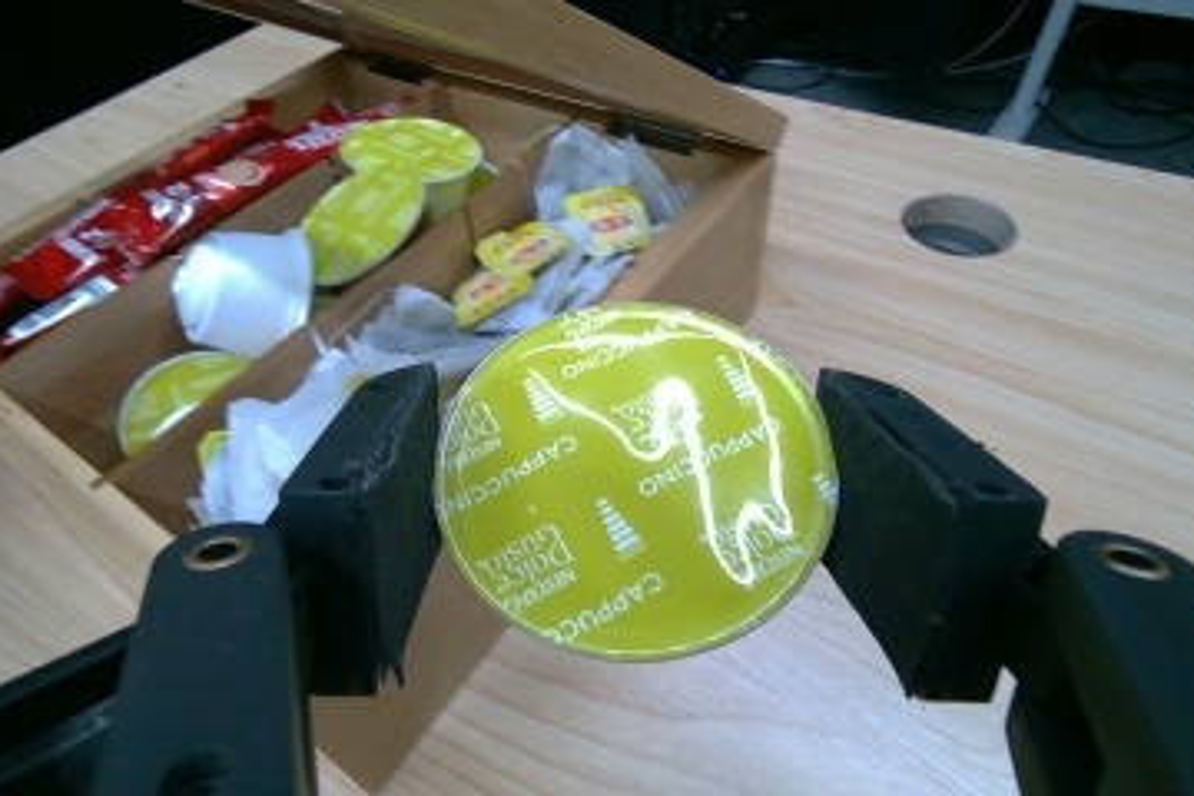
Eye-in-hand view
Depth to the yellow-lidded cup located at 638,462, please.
Around 8.3 cm.
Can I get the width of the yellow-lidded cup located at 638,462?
My estimate is 4.6 cm.
